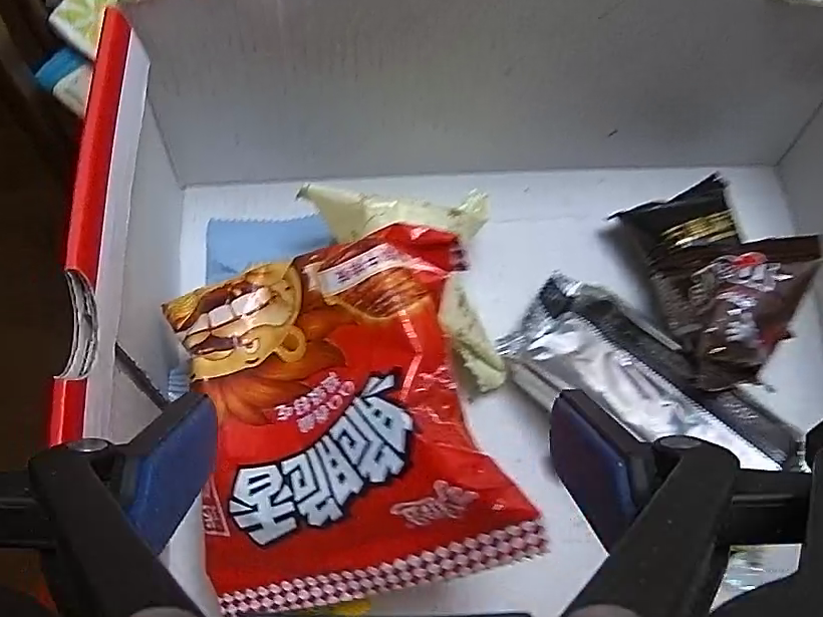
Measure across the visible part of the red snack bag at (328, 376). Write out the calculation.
Actual span ≈ 9.9 cm
Edges: (296, 258), (386, 590)
Apparent span = √((386 − 296)² + (590 − 258)²) = 344 px
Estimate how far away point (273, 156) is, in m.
0.291
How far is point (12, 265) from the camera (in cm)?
107.4
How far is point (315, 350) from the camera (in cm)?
20.6
